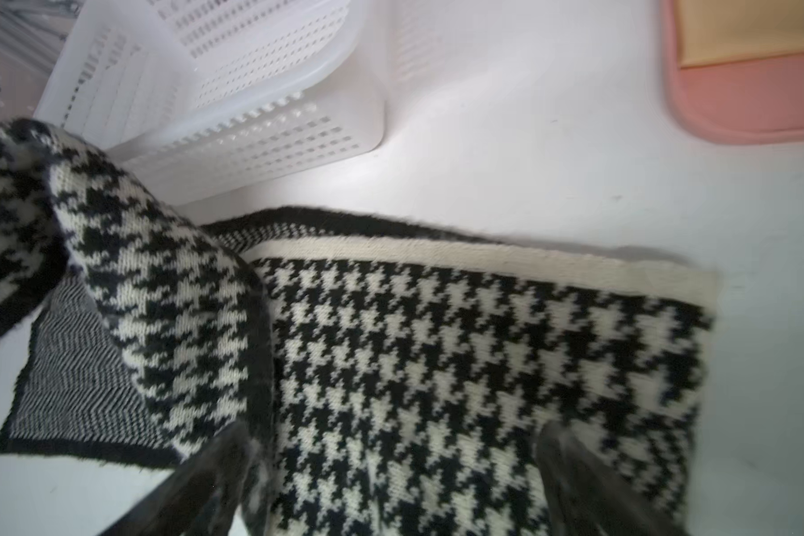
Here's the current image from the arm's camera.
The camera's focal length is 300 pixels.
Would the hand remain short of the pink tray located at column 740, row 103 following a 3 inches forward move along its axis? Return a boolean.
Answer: True
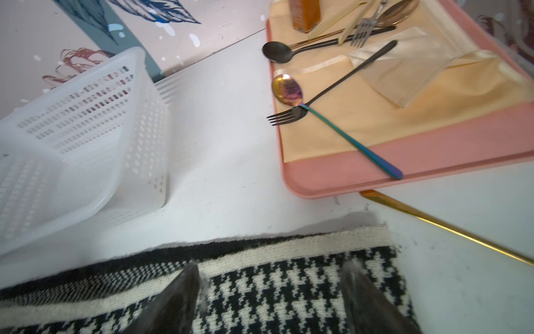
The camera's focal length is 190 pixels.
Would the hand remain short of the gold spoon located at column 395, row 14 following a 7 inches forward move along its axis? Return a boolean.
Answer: True
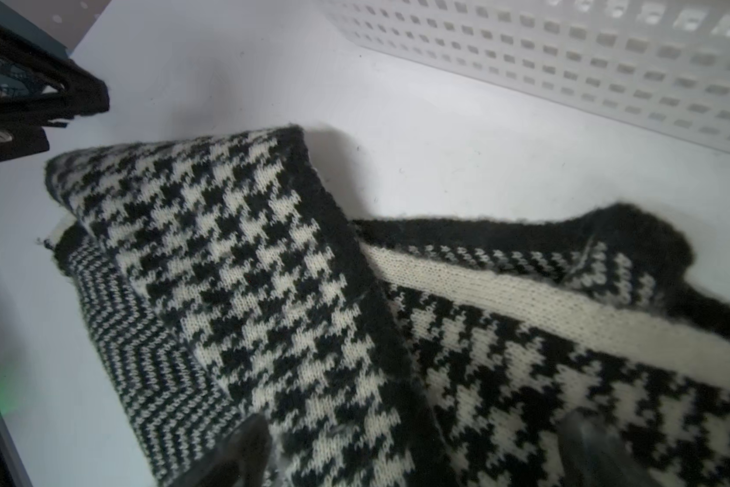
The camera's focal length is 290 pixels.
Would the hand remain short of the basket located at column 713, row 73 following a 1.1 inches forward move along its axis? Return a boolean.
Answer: True
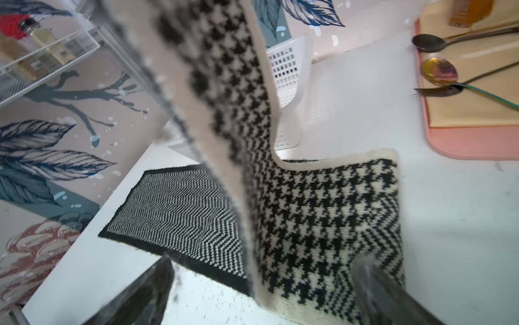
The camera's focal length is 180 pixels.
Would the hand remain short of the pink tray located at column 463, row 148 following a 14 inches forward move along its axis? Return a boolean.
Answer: False
